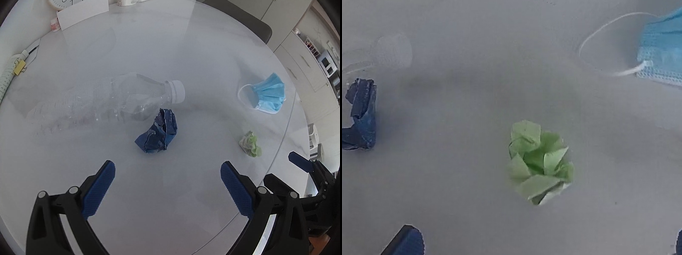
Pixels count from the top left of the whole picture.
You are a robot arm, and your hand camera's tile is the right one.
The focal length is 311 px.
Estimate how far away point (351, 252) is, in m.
0.18
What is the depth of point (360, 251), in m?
0.18
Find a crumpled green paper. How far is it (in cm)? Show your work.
Position in the image: (540, 167)
Edge pixels: (509, 169), (568, 152)
Apparent size = √((568 - 509)² + (169 - 152)²) = 61 px
Real size ≈ 3.3 cm
Depth = focal length · real size / apparent size = 311 · 3.3 / 61 = 16.8 cm
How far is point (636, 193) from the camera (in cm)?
17.6
